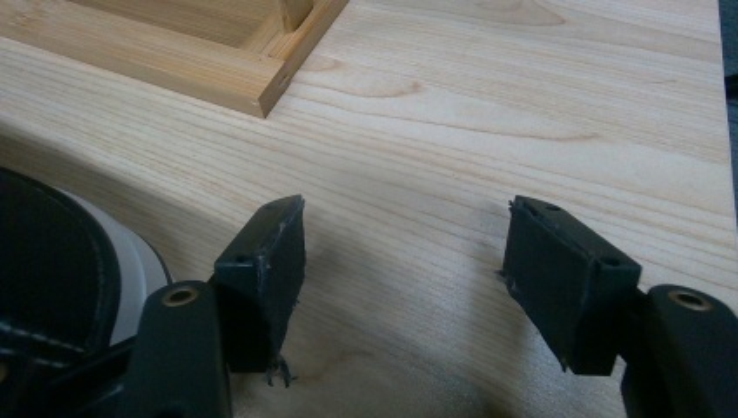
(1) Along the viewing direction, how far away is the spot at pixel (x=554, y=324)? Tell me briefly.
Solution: Close to 73 millimeters.
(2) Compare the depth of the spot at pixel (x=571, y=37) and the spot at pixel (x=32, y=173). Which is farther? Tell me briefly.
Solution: The spot at pixel (x=571, y=37), by depth.
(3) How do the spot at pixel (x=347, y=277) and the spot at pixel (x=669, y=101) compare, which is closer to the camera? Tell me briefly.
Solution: Going with the spot at pixel (x=347, y=277).
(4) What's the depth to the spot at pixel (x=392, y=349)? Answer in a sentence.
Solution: The camera is 98 millimeters from the spot at pixel (x=392, y=349).
